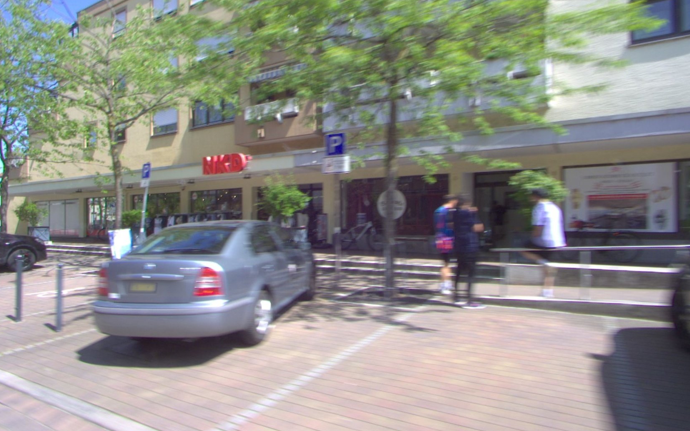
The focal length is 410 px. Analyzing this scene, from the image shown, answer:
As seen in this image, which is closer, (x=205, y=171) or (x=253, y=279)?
(x=253, y=279)

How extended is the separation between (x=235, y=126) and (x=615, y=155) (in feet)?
43.4

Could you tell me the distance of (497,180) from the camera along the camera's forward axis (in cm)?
1529

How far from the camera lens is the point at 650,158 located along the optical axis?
1015 centimetres

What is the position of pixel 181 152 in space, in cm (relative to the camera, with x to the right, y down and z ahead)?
(-761, -280, 1877)

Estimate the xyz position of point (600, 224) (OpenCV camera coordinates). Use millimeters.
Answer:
(6486, 220, 10668)

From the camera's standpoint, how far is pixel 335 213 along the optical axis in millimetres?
14577

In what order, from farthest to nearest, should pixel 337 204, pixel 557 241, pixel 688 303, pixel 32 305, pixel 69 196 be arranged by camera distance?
pixel 69 196 > pixel 337 204 > pixel 32 305 > pixel 557 241 > pixel 688 303

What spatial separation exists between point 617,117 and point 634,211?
9.52 feet

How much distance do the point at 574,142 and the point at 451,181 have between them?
3883mm

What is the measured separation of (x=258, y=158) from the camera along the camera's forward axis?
537 inches

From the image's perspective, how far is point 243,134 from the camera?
15.8 m

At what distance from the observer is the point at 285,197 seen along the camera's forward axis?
11.1 meters

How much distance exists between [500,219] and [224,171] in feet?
32.1

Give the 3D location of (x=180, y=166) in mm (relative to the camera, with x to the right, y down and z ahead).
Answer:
(-6361, -1802, 15607)

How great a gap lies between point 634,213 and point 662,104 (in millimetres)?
2545

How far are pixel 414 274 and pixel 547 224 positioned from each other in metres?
3.74

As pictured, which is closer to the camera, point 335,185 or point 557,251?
point 557,251

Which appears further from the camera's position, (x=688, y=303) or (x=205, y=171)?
(x=205, y=171)

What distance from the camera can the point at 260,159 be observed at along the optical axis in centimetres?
1357

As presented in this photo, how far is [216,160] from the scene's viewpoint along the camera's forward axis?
14.3 metres

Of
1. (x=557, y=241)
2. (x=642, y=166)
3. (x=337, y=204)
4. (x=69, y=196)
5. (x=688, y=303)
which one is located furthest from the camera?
(x=69, y=196)

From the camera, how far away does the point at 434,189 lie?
522 inches
